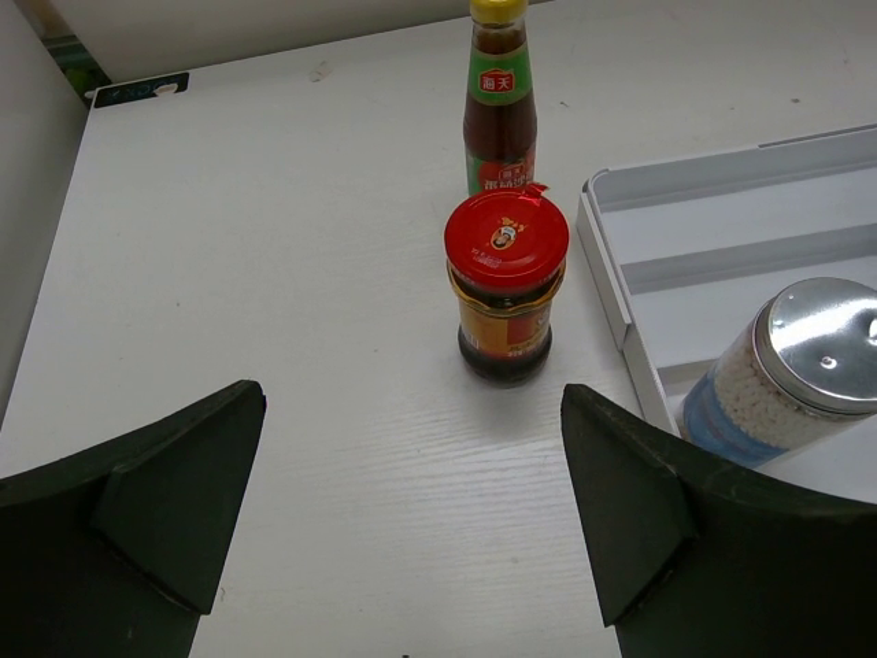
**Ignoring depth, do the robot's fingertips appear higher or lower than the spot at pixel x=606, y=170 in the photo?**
Lower

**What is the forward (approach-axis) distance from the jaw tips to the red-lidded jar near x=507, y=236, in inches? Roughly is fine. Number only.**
5

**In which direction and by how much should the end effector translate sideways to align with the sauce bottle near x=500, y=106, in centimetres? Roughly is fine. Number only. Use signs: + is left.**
-5

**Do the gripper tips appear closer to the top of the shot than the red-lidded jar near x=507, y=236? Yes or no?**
No

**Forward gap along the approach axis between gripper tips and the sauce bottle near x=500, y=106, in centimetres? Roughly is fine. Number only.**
25

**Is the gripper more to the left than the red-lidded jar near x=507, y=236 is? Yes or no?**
Yes

